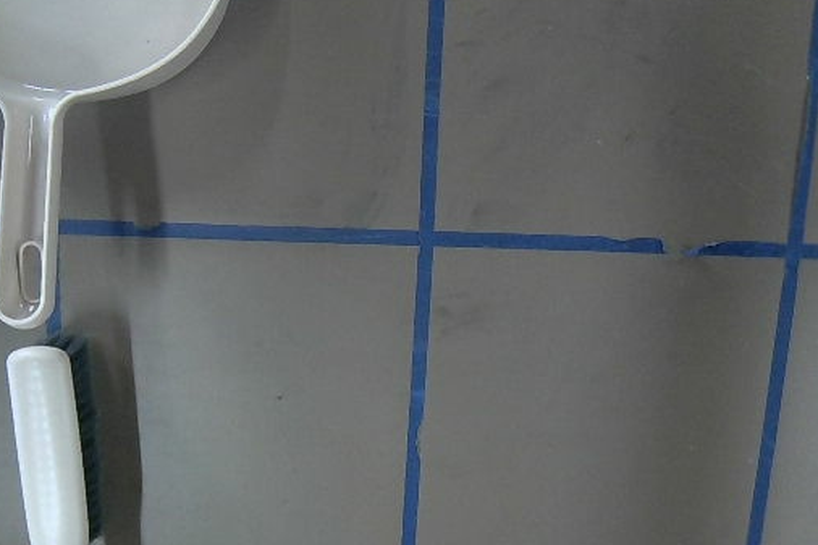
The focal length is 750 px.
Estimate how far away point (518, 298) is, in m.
0.487
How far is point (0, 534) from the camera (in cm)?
52.3
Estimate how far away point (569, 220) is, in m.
0.478
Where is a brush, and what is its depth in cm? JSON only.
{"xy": [47, 376], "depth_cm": 45.1}
